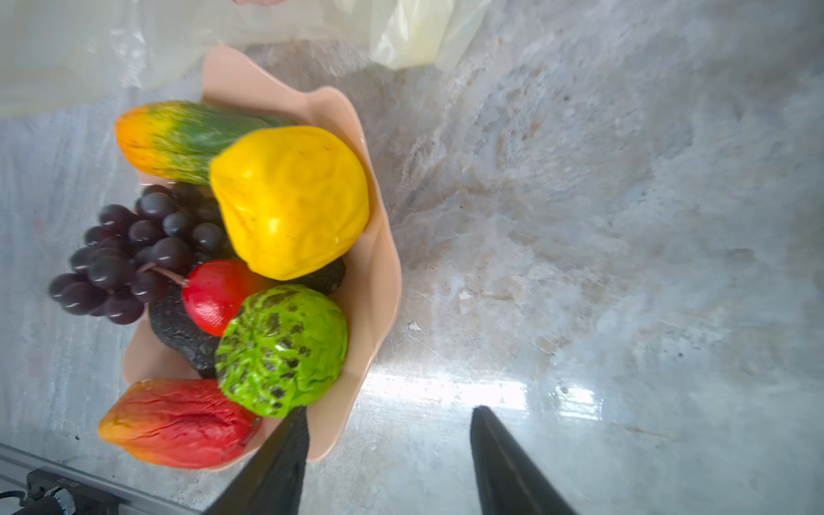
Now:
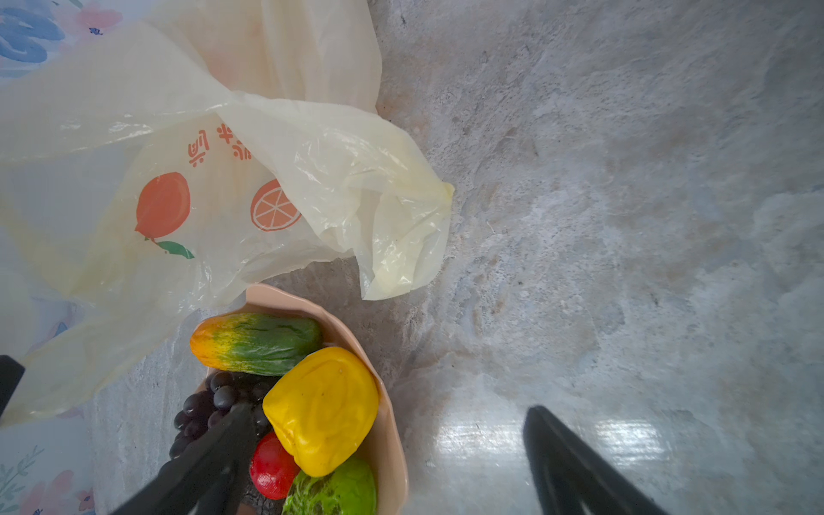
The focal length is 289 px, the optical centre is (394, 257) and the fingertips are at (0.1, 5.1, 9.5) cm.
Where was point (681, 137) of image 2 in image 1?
out of view
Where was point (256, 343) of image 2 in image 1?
[210, 124]
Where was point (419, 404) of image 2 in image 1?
[411, 255]
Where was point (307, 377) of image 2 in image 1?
[280, 133]
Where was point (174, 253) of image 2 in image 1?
out of view
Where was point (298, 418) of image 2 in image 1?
[263, 163]
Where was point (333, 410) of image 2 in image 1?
[314, 174]
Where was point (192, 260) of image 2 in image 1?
out of view
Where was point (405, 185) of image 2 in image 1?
out of view
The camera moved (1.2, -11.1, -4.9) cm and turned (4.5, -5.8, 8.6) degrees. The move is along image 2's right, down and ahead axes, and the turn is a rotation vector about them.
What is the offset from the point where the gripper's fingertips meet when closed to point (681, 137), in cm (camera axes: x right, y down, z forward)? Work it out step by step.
Same point in image 1: out of view, so can't triangulate
Depth by eye ≈ 18.1 cm
Right of the camera ≈ 18.1 cm
Down from the camera ≈ -7.1 cm
From the fingertips = (right, down, depth) − fingertips = (18.1, -7.1, 18.1) − (0.1, 5.1, 9.5) = (18.0, -12.2, 8.6) cm
Would the fingertips close on that exact spot? no
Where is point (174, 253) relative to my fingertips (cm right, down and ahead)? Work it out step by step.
Same point in image 1: out of view, so can't triangulate
Depth by eye ≈ 24.9 cm
Right of the camera = (x − centre x) × depth / focal length = (174 − 394) × 24.9 / 289 = -19.0 cm
Down from the camera = (y − centre y) × depth / focal length = (253 − 257) × 24.9 / 289 = -0.3 cm
From the fingertips = (right, down, depth) − fingertips = (-19.0, -0.3, 24.9) − (0.1, 5.1, 9.5) = (-19.1, -5.4, 15.4) cm
Would the fingertips close on that exact spot? no
